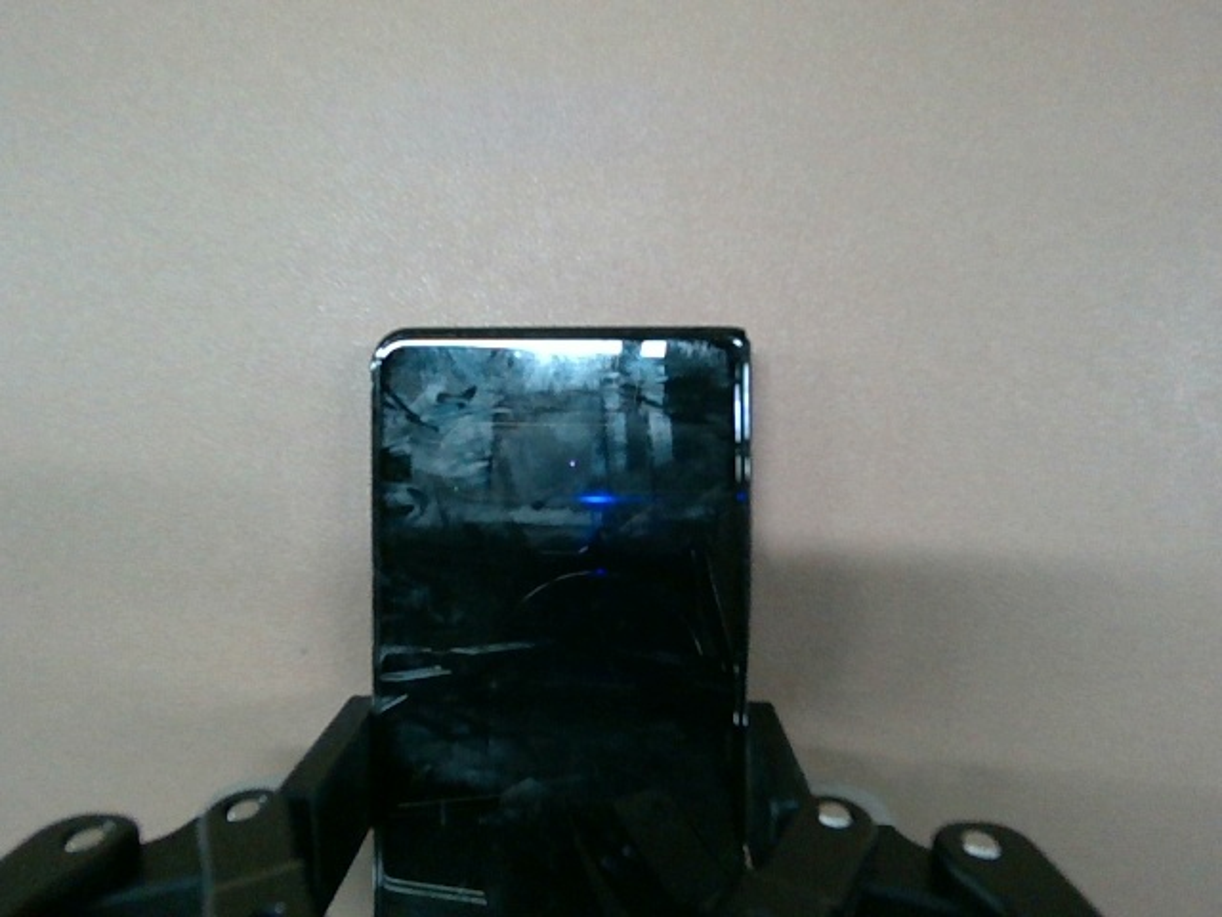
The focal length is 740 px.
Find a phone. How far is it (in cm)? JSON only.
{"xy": [562, 472], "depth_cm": 13.8}
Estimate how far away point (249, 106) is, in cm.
15.6
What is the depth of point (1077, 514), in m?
0.151
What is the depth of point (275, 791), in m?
0.117
